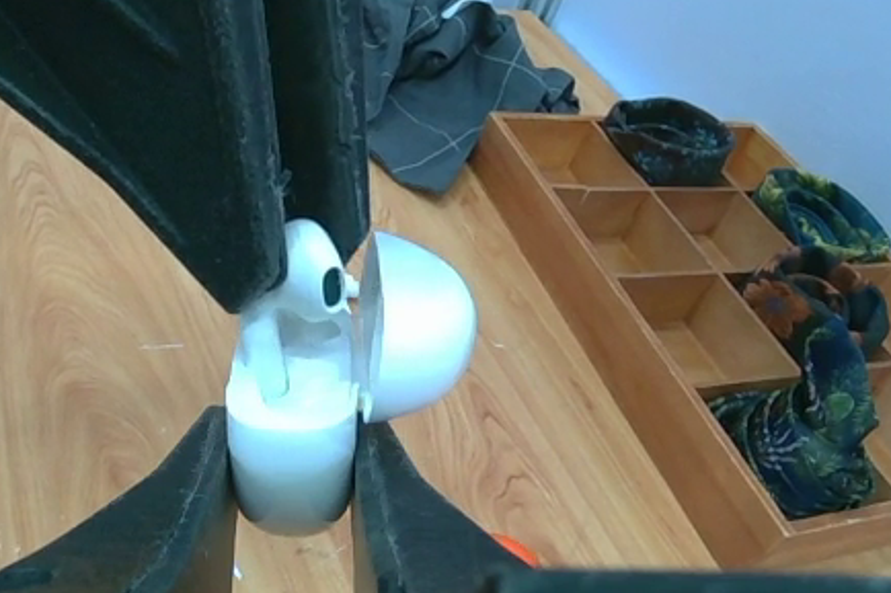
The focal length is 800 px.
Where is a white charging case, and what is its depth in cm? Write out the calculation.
Position in the image: (319, 366)
Endpoints: (262, 525), (404, 241)
Apparent size = sqrt((404 - 262)^2 + (525 - 241)^2) = 318 px
Real size: about 5.1 cm
Distance from the camera = focal length * real size / apparent size = 800 * 5.1 / 318 = 12.8 cm
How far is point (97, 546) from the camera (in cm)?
8.4
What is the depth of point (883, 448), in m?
0.491
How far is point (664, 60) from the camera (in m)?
0.749
